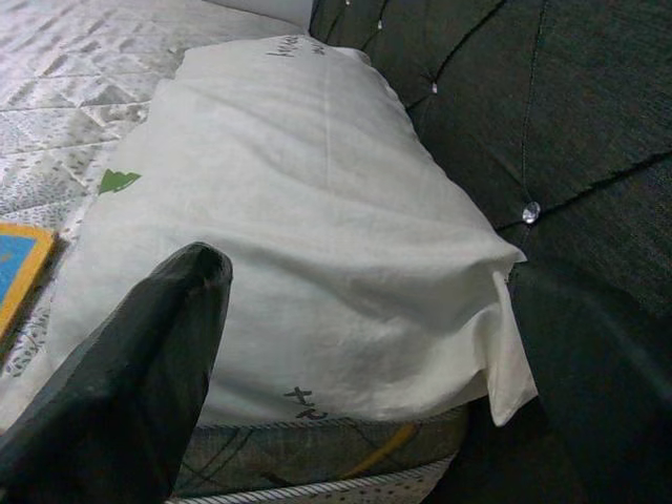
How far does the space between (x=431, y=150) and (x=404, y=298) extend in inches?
12.21

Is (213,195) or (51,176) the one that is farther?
(51,176)

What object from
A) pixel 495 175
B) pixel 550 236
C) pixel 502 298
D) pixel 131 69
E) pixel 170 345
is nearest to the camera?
pixel 170 345

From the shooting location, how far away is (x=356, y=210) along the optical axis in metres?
0.28

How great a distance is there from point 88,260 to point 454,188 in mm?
271

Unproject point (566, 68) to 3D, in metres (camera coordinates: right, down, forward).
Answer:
(0.179, -0.139, 0.332)

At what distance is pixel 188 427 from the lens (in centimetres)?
7.6

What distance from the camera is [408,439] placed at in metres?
0.36

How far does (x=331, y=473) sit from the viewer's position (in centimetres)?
35.2

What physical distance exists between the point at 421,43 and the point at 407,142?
10.24 inches

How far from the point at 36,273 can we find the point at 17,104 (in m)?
0.34

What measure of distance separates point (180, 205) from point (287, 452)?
0.20 m

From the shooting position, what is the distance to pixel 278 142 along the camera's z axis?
32.8 cm

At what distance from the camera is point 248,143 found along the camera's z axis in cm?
32.5

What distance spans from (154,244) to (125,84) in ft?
1.87

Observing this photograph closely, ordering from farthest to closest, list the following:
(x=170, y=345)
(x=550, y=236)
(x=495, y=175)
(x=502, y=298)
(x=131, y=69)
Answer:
(x=131, y=69)
(x=495, y=175)
(x=550, y=236)
(x=502, y=298)
(x=170, y=345)

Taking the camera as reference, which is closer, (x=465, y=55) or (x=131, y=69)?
(x=465, y=55)

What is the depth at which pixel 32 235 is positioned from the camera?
40.0 cm

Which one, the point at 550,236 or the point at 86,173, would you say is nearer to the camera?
the point at 550,236

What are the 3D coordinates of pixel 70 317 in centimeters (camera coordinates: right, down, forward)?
(-16.6, 4.4, 26.8)

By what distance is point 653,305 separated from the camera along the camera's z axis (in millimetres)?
254

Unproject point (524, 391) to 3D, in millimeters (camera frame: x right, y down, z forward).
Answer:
(114, 87, 259)

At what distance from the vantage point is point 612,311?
0.232ft
